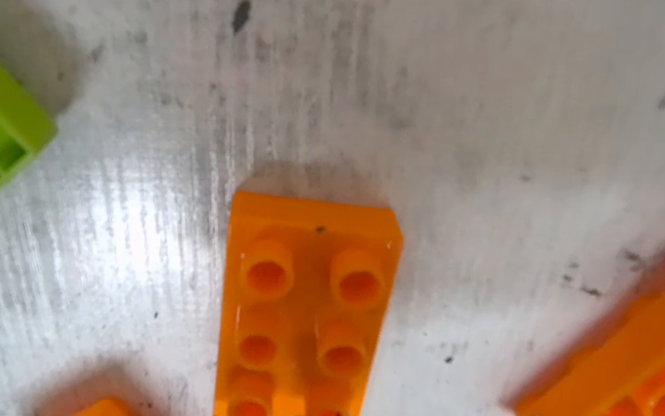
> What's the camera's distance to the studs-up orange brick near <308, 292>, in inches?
3.8 inches
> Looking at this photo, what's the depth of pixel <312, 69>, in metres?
0.089 metres
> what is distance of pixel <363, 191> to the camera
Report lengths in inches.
4.0 inches
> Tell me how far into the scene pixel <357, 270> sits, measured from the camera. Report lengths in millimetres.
90 millimetres
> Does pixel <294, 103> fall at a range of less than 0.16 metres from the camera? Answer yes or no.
Yes
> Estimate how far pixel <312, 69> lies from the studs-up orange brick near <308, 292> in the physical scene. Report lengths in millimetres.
39 millimetres
